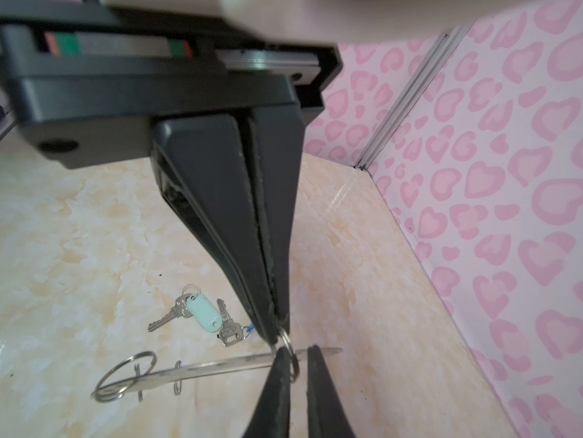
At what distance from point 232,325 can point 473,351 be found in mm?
455

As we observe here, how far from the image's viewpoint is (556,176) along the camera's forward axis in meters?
0.39

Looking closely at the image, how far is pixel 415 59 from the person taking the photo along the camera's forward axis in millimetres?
606

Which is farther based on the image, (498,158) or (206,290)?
(498,158)

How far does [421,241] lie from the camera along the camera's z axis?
1.916ft

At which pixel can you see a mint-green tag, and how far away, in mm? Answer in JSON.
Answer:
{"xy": [206, 315], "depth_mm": 284}

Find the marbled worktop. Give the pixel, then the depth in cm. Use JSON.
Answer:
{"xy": [45, 246], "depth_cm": 26.4}

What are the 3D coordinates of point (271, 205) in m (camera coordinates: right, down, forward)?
(-0.007, -0.004, 0.082)

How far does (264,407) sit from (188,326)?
0.24m

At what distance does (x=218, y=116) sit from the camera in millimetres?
69

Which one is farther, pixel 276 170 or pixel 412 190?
pixel 412 190

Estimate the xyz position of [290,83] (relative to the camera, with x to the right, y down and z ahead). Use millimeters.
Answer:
(0, -42, 81)

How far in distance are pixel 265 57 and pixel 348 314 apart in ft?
1.17

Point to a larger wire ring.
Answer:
(147, 353)

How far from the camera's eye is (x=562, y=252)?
36.7 centimetres

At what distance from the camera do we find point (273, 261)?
0.284 ft

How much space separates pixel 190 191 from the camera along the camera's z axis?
68 millimetres

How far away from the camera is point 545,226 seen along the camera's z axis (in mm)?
389

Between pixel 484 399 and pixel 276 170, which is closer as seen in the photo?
pixel 276 170

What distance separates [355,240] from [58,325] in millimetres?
438
